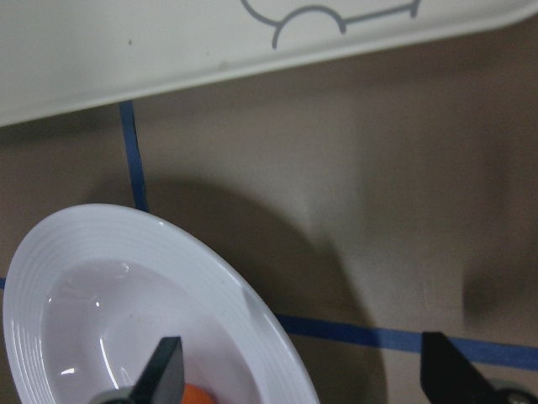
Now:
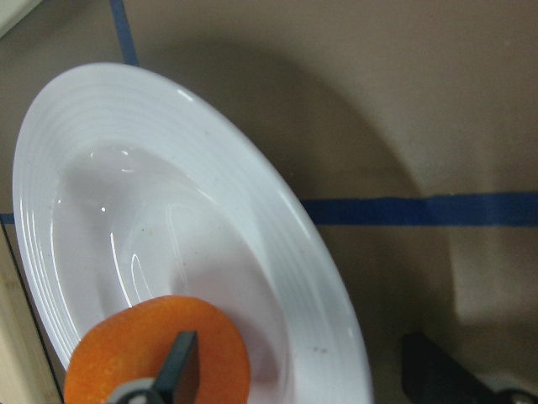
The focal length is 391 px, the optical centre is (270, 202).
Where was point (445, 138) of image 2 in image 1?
[386, 294]
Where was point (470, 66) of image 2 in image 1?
[404, 254]
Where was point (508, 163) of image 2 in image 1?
[424, 317]
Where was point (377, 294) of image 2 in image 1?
[333, 389]
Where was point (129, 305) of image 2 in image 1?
[109, 378]
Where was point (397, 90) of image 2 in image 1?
[356, 257]
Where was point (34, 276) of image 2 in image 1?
[15, 351]
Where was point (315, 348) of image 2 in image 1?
out of view
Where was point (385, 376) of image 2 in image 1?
out of view
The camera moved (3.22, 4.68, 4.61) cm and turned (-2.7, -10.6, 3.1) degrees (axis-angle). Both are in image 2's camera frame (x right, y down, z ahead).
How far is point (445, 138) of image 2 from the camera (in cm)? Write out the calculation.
Same point in image 1: (386, 294)
Lens distortion: small
Without the rotation = (386, 294) rotated by (2.7, 10.6, -3.1) degrees = (473, 272)
Shift in y = 272 - 138 = 134 px
Pixels from centre = 272 - 202 = 70 px
Depth = (focal length * move down - pixels from centre * move ahead) / shift = (391 * 4.68 - 70 * 4.61) / 134 = (1829.88 - 322.7) / 134 = 1507.18 / 134 = 11.2 cm
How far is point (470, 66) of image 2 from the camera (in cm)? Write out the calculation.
Same point in image 1: (404, 254)
Lens distortion: small
Without the rotation = (404, 254) rotated by (2.7, 10.6, -3.1) degrees = (493, 229)
Shift in y = 229 - 66 = 163 px
Pixels from centre = 229 - 202 = 27 px
Depth = (focal length * move down - pixels from centre * move ahead) / shift = (391 * 4.68 - 27 * 4.61) / 163 = (1829.88 - 124.47) / 163 = 1705.41 / 163 = 10.5 cm
